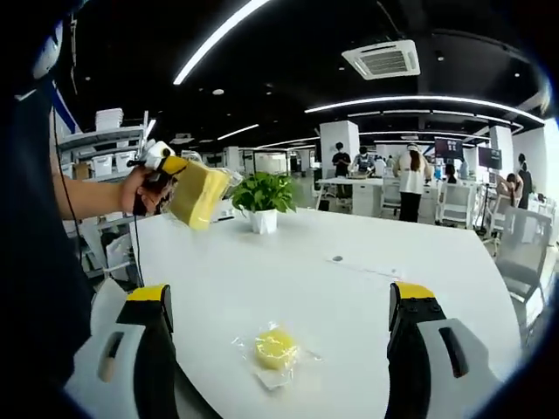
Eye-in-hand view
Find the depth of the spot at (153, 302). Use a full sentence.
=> The depth of the spot at (153, 302) is 7.4 centimeters.
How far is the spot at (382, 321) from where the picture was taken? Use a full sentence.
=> From the lens, the spot at (382, 321) is about 31.2 centimeters away.
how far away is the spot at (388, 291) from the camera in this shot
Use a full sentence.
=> The spot at (388, 291) appears at a camera distance of 41.0 centimeters.
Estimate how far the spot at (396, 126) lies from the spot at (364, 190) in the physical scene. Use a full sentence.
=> A string stretched from the spot at (364, 190) to the spot at (396, 126) would measure 435.4 centimeters.
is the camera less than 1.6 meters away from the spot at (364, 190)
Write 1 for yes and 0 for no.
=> 0
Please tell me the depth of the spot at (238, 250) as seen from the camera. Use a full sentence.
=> Seen from the camera, the spot at (238, 250) lies at a depth of 76.9 centimeters.
